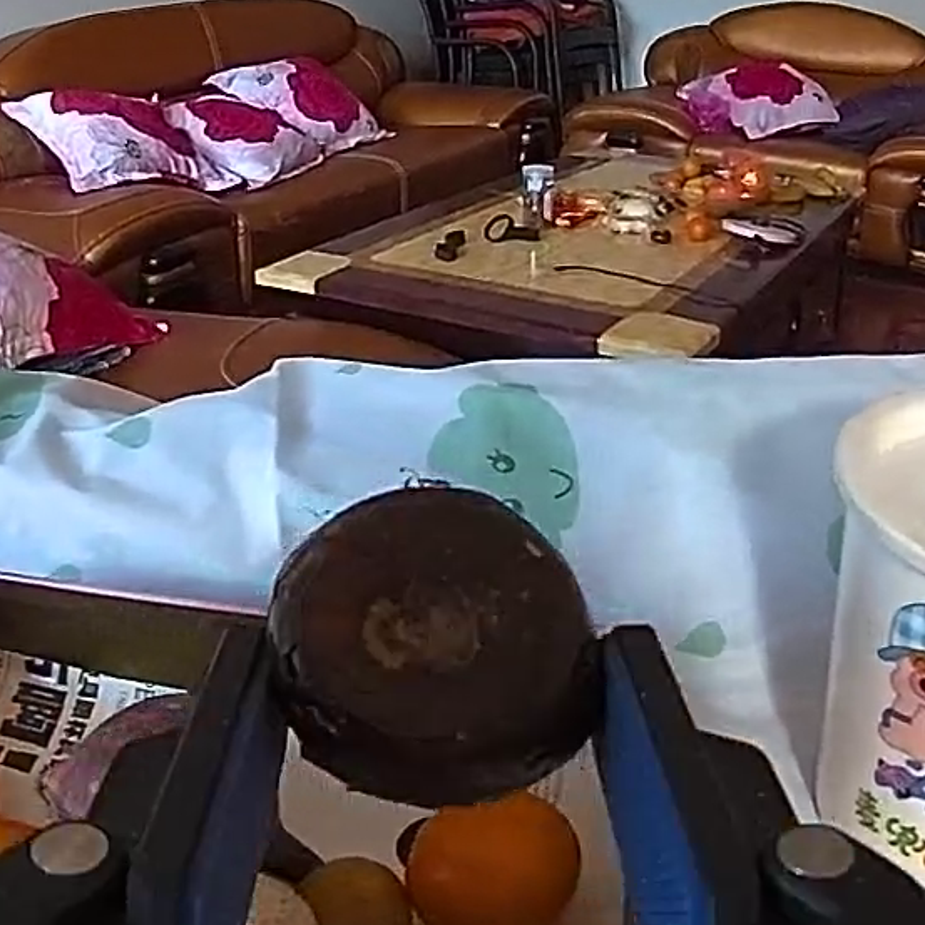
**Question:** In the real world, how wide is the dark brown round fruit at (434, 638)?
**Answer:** 3 centimeters

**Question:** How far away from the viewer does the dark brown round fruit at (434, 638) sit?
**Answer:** 11 centimeters

